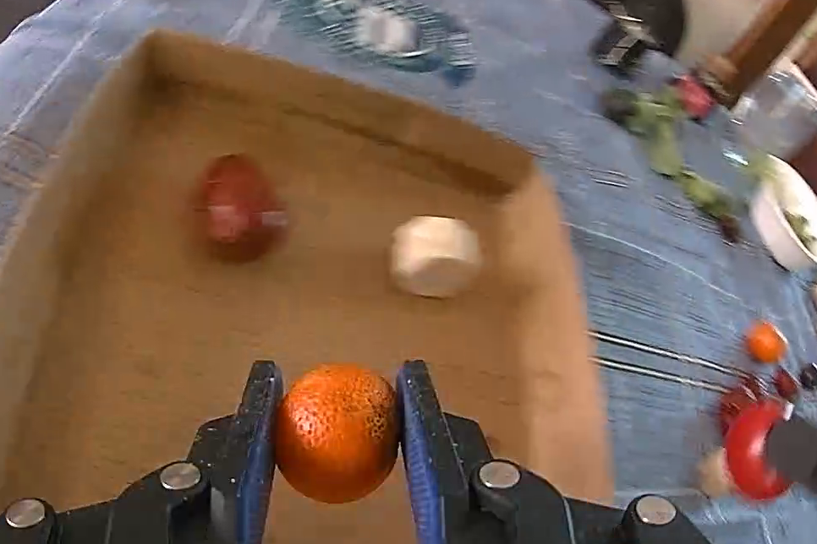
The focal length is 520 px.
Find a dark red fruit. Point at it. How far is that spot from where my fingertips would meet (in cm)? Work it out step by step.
Where the fingertips would meet: pixel (339, 376), depth ≈ 13.1 cm
Dark red fruit: pixel (242, 216), depth ≈ 17.8 cm
Forward = object depth - fingertip depth = 17.8 - 13.1 = 4.7 cm
Right of the fingertips ≈ -3.4 cm
Down from the fingertips ≈ -4.3 cm
Total distance = √(forward² + right² + down²) = √(4.7² + (-3.4)² + (-4.3)²) = 7.2 cm
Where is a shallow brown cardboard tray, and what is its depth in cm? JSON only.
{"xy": [115, 334], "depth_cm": 16.1}
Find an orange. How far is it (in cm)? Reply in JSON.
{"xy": [336, 426], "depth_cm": 9.9}
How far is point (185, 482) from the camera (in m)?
0.074
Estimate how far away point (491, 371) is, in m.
0.209
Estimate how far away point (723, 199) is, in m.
0.400
